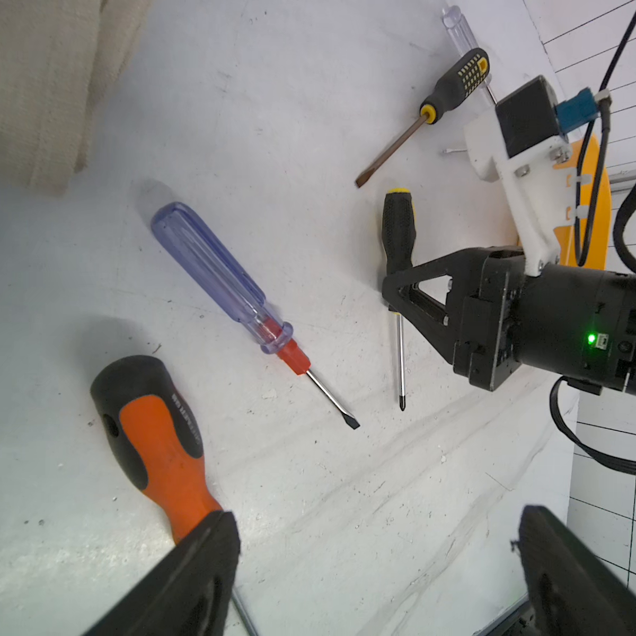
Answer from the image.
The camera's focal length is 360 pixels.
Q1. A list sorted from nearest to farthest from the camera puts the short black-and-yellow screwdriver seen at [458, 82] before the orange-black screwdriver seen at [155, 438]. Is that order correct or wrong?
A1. wrong

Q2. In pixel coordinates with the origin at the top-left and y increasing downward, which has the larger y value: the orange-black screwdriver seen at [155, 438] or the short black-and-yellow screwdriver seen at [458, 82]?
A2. the orange-black screwdriver

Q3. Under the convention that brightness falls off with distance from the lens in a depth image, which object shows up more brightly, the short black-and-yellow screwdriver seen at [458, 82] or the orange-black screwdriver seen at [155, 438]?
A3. the orange-black screwdriver

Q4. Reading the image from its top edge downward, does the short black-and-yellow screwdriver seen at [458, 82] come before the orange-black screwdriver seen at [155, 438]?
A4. yes

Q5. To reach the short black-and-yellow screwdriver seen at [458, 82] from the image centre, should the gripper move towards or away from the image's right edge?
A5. towards

